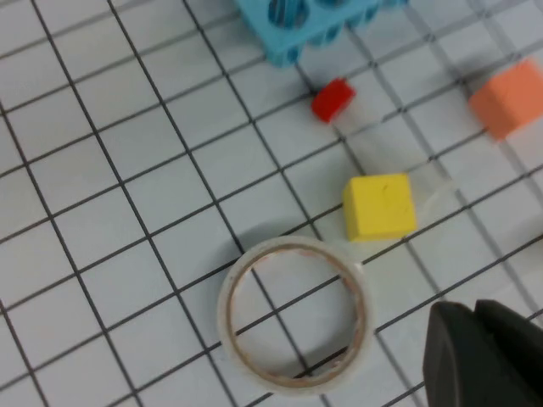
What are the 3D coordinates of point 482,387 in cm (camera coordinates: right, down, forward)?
(3.1, 2.7, 7.8)

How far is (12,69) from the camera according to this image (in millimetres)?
357

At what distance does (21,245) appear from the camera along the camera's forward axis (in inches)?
12.81

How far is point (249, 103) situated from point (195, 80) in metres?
0.041

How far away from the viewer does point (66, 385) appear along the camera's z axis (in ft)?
1.006

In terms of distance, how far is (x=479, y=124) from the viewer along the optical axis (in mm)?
360

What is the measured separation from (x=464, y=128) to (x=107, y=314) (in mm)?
267

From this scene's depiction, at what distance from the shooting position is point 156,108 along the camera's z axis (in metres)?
0.355

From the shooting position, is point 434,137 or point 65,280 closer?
point 65,280

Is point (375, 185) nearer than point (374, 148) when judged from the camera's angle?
Yes

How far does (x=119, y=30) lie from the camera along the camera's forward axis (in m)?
0.370

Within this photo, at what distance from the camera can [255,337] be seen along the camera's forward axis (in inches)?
12.45

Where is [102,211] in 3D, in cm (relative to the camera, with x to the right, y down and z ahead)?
(-11.0, 0.2, 33.3)

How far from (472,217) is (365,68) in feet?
0.419

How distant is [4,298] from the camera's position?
0.317 metres

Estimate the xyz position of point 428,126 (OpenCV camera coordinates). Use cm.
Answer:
(10.8, -5.7, 36.1)

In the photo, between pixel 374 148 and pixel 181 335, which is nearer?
pixel 181 335

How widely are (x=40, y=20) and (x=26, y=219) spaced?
146 mm

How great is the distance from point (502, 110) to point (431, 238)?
0.093 meters

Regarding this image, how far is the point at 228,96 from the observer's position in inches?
14.20

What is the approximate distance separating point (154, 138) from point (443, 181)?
0.196 m
